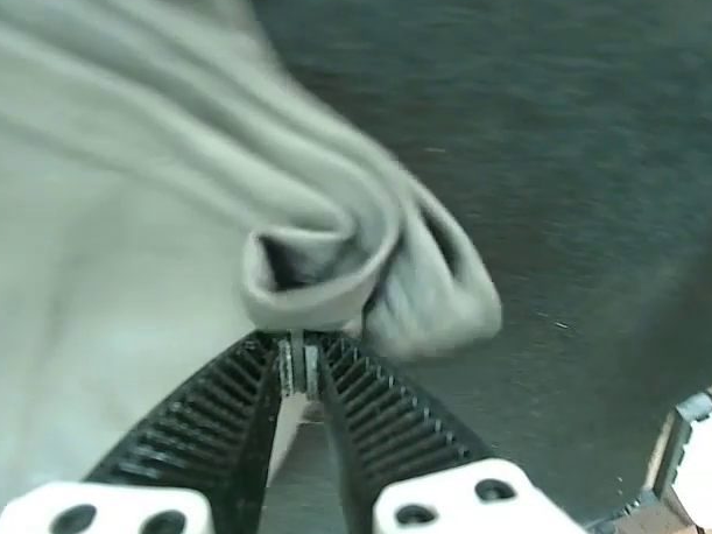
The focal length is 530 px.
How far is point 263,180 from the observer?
0.142 meters

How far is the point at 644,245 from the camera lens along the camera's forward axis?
0.489ft

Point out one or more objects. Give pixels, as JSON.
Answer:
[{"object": "grey shirt", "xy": [128, 275]}]

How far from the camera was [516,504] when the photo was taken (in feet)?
0.271

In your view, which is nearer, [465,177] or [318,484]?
[465,177]

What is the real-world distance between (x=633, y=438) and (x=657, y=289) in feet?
0.213

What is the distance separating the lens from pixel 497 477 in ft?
0.288

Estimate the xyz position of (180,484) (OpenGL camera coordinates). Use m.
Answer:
(-0.029, -0.036, -0.088)

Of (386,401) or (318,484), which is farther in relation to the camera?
(318,484)

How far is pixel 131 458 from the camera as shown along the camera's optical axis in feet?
0.299

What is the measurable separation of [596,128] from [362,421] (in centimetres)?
9.1

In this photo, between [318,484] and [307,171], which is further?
[318,484]

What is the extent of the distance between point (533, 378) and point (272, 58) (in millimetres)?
127

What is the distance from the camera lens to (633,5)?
0.389ft

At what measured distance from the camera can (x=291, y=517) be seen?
0.203 m

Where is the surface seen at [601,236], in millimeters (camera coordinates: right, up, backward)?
(68, 9, -147)

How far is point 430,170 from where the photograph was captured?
137 mm

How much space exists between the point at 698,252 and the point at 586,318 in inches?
1.37
